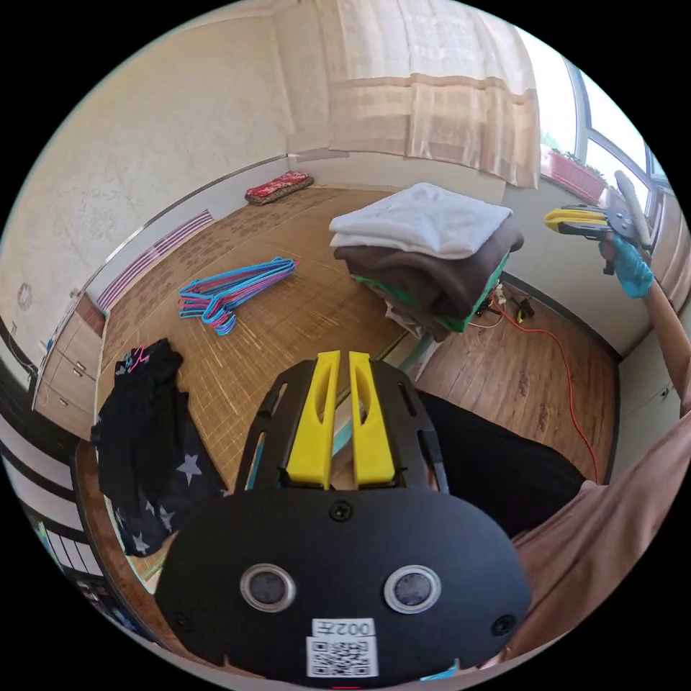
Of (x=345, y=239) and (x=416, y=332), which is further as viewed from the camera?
(x=416, y=332)

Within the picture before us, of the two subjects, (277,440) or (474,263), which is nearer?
(277,440)

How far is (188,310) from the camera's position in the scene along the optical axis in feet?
2.153

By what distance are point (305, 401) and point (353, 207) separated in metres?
1.350

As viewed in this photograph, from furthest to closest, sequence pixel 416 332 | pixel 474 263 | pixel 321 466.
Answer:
pixel 416 332 > pixel 474 263 > pixel 321 466

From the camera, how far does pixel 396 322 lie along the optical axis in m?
0.520

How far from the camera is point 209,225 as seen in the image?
1.446 metres

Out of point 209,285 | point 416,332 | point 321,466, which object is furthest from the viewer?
point 209,285

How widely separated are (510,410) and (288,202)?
2142 millimetres

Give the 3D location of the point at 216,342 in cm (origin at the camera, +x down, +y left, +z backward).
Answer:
(-2.7, 42.0, -56.4)

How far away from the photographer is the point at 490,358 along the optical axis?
110.3 cm

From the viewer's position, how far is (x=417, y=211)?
33.4cm

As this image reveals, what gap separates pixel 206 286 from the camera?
654mm

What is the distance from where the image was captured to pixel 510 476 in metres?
0.225

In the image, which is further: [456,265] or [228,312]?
[228,312]

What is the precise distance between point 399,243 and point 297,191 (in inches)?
75.01

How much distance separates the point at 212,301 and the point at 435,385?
3.575ft

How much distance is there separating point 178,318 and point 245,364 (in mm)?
515

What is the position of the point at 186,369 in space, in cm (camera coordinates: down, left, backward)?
(5.7, 51.4, -51.9)

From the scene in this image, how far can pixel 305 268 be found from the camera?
73.5cm

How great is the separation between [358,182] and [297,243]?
1141mm

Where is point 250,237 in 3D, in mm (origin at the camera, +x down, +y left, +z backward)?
(-692, 605, -1042)

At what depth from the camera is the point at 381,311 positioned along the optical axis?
56.2 cm
